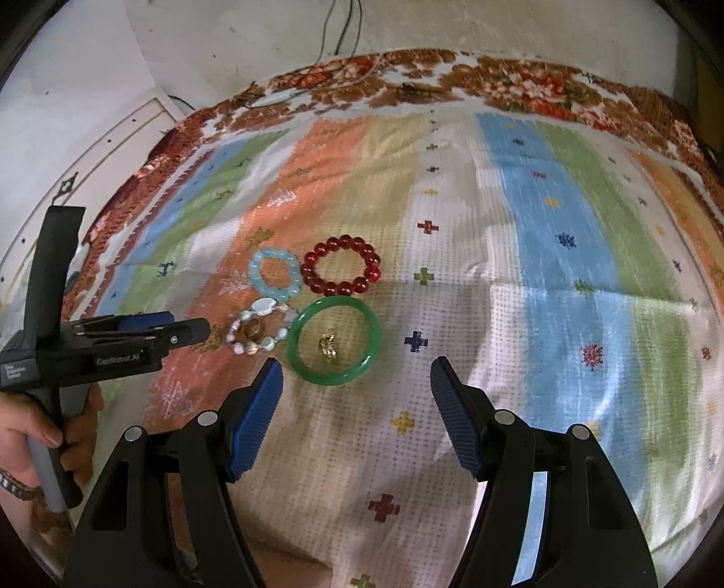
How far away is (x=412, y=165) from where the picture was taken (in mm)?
322

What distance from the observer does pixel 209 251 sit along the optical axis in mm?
309

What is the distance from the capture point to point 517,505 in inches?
1.59

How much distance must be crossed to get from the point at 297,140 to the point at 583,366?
0.517 metres

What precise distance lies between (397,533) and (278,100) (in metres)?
0.927

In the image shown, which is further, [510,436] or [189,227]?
[189,227]

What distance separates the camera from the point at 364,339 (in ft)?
0.664

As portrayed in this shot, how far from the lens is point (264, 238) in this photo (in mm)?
298

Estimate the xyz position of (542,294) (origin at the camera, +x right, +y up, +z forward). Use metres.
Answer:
(0.143, 0.001, 0.186)

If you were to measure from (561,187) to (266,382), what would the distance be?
1.177ft

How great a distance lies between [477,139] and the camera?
340 mm

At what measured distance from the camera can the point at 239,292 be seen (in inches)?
10.18

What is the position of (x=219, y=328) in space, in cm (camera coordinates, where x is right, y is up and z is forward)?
(-13.3, -3.0, 23.8)

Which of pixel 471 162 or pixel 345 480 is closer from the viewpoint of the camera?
pixel 345 480

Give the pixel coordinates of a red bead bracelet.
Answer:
(341, 265)

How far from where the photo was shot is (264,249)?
0.286 metres

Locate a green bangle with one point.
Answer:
(334, 346)

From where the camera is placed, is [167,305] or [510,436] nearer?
[510,436]

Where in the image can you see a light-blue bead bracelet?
(273, 272)

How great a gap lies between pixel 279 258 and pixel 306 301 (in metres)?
0.068
